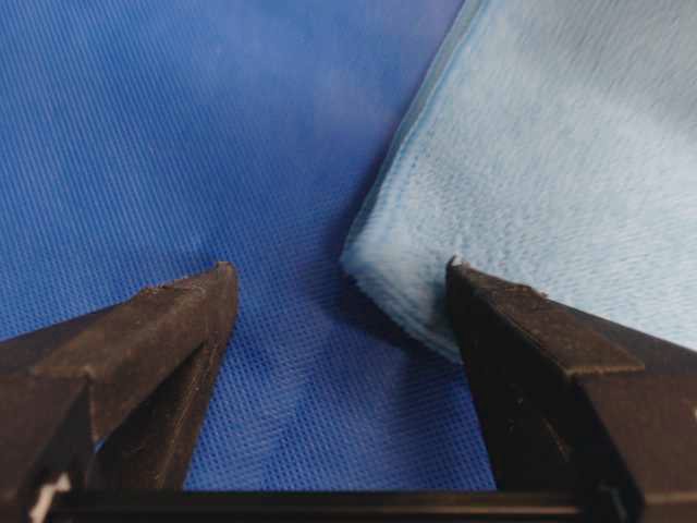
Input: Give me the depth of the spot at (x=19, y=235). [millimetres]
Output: Depth: 150 millimetres.
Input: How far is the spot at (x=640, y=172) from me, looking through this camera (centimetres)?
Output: Approximately 16.1 centimetres.
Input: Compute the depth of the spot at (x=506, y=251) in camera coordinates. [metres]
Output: 0.164 metres from the camera.
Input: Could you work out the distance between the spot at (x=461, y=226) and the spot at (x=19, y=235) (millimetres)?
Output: My estimate is 101 millimetres.
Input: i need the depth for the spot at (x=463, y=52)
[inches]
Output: Around 6.7 inches.
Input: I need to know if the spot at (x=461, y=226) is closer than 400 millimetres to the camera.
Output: Yep.
